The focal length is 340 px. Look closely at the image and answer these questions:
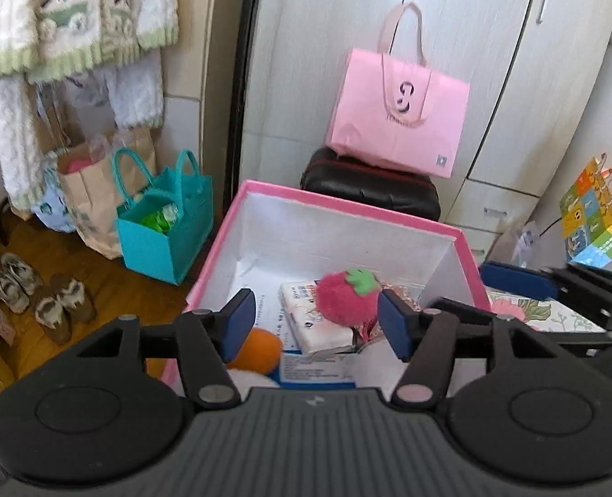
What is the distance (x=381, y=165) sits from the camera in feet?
2.62

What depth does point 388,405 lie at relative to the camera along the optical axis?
0.06m

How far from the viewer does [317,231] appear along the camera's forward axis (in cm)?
29.8

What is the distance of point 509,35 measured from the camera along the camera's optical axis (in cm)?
63.8

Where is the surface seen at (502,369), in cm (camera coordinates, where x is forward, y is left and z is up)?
(6.4, -4.4, -2.9)

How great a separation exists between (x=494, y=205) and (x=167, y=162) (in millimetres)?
1155

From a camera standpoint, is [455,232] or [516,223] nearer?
[455,232]

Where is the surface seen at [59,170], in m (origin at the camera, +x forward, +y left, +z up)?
(0.767, 0.716, 0.205)

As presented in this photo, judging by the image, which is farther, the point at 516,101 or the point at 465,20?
the point at 516,101

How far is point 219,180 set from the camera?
120.2 cm

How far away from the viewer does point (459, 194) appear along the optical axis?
99.5 centimetres

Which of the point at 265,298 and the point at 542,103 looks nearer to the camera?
the point at 265,298

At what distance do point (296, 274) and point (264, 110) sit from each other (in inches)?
26.05

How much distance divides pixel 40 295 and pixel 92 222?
1.224ft

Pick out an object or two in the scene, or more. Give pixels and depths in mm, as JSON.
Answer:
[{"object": "pink tote bag", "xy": [397, 123], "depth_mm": 729}, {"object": "fuzzy pink strawberry", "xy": [346, 297], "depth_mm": 268}, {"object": "teal bag", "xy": [164, 232], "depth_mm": 773}, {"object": "black suitcase", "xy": [370, 189], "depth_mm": 770}, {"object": "pink-rimmed storage box", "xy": [346, 203], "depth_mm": 279}, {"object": "soft orange ball", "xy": [260, 347], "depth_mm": 237}]

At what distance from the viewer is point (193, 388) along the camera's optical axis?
65mm

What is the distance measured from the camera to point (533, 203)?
1.00 m

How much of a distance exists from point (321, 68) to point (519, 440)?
0.87 meters
